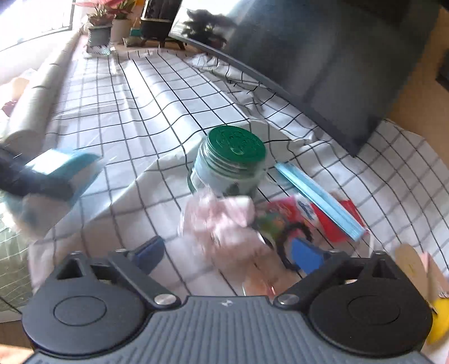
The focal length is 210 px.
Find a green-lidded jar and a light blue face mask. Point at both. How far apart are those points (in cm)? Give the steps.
Green-lidded jar: at (229, 162), depth ~ 19.7 cm
Light blue face mask: at (309, 188), depth ~ 28.5 cm
Gap in the image plane ~ 11.6 cm
Depth gap = 28.5 - 19.7 = 8.8 cm
Total distance = sqrt(gap in the image plane**2 + depth gap**2) = sqrt(11.6**2 + 8.8**2) = 14.6 cm
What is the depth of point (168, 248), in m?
0.204
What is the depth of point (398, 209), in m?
0.286
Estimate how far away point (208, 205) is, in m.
0.198
